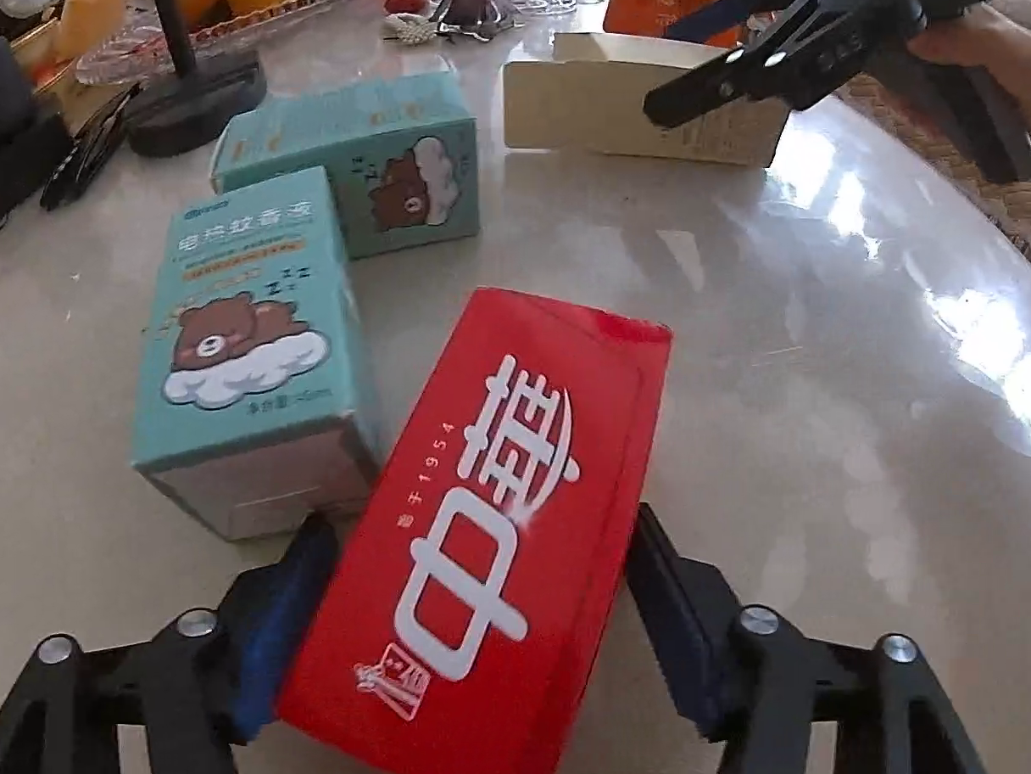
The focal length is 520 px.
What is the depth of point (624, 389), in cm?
10.2
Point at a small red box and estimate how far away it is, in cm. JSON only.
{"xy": [451, 645], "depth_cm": 7.6}
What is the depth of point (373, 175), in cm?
14.8
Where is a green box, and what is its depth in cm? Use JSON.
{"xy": [394, 147], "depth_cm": 14.2}
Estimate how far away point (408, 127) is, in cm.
13.9
